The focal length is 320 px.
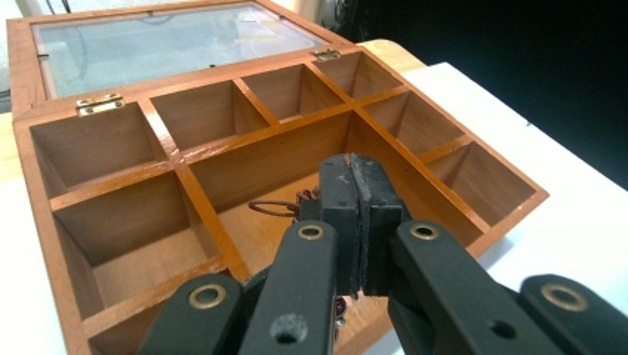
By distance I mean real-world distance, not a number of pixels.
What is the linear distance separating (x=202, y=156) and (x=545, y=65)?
983mm

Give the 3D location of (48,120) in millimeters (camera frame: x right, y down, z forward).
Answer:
(-150, -32, 180)

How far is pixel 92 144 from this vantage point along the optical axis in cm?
20.1

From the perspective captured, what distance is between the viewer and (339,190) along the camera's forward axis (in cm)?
9.2

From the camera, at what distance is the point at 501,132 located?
0.333 metres

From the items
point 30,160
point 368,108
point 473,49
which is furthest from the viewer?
point 473,49

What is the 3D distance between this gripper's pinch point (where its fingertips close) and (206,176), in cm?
10.8

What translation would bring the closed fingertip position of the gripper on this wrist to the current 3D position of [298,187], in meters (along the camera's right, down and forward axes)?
(-0.022, 0.005, 0.132)

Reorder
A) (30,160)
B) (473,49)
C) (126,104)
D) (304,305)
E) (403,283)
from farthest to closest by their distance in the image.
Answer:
1. (473,49)
2. (126,104)
3. (30,160)
4. (403,283)
5. (304,305)

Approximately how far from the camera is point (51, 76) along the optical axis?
0.221 meters

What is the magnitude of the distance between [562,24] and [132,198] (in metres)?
1.015

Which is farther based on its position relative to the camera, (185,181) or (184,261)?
(184,261)

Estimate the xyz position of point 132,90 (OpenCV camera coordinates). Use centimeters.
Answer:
(-11.8, -5.7, 20.8)

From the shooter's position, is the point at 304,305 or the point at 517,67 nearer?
the point at 304,305

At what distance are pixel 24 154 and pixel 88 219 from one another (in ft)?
0.154

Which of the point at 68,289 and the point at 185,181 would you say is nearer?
the point at 68,289

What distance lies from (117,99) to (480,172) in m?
0.253

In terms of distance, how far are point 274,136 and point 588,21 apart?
3.005 ft

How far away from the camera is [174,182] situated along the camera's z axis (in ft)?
0.581

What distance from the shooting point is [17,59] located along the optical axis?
231 mm

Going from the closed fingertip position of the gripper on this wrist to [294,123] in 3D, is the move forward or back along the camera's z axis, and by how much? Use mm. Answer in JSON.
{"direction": "forward", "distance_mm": 100}

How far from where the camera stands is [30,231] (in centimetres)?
19.1

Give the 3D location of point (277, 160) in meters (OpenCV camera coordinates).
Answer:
(-0.025, -0.012, 0.219)

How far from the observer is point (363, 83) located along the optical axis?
0.986 feet

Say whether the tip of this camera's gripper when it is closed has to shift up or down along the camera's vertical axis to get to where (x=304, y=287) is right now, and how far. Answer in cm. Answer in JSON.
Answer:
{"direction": "down", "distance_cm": 1.8}

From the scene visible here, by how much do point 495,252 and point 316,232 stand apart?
210 mm

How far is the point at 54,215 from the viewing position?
0.481 feet
